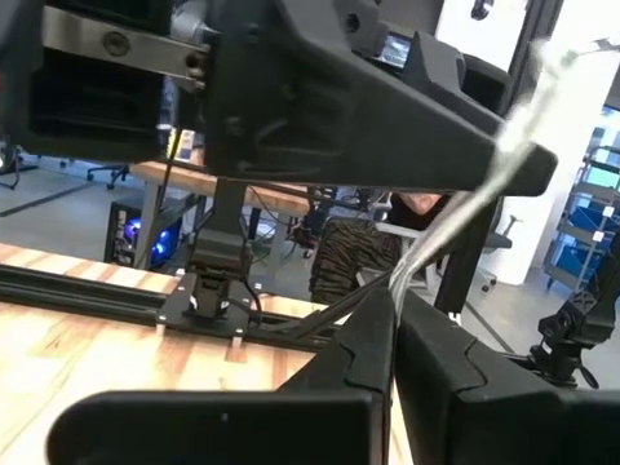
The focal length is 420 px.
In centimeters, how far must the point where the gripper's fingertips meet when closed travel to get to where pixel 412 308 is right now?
1.9

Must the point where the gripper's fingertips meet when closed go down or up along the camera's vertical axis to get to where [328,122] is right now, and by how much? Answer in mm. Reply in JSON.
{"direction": "up", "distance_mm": 49}

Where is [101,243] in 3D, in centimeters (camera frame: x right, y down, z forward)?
(-141.8, 7.6, 302.2)

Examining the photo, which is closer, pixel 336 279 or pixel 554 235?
pixel 336 279

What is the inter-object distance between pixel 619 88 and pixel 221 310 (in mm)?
5189

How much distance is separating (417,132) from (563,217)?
4903 mm

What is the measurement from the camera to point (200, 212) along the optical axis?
292.8 centimetres

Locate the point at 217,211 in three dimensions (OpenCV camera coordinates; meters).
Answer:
(-0.124, -0.029, 0.590)

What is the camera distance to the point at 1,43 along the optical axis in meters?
0.100

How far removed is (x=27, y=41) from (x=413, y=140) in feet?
0.302

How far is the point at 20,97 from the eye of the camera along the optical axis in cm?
10.7

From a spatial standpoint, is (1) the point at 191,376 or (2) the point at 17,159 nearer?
(1) the point at 191,376

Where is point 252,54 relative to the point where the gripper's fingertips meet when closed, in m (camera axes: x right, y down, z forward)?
(-0.037, -0.069, 0.011)

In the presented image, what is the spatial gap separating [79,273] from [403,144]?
0.756 meters

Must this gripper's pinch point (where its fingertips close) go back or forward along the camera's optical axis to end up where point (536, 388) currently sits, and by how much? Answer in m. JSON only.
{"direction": "back", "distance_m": 0.053}

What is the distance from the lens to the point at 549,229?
427.2 cm

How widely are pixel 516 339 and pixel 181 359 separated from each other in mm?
2864

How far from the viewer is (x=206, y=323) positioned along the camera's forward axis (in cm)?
61.8

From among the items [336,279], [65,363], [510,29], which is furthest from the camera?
[510,29]

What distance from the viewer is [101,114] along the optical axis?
122 millimetres

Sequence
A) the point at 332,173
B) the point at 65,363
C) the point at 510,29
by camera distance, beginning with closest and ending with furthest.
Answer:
the point at 332,173
the point at 65,363
the point at 510,29

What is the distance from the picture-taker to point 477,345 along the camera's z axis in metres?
0.070

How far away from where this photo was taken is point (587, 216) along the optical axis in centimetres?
408.7

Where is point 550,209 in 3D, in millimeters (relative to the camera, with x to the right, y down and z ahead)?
(2408, -227, 3940)

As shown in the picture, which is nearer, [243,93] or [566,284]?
[243,93]

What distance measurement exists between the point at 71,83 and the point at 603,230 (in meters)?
4.858

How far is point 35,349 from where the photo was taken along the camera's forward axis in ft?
1.705
